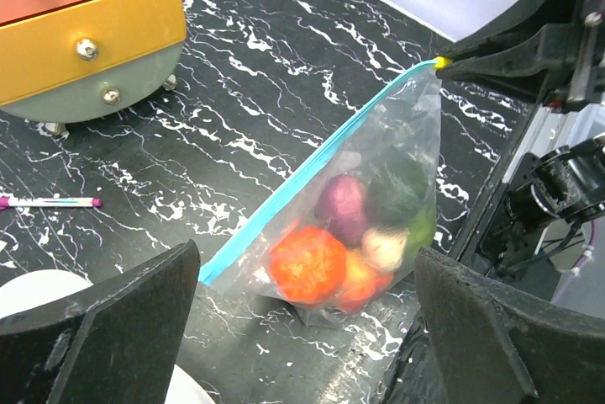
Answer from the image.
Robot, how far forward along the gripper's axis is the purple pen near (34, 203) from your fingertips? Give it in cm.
19.1 cm
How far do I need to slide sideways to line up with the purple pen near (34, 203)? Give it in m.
Left by 0.325 m
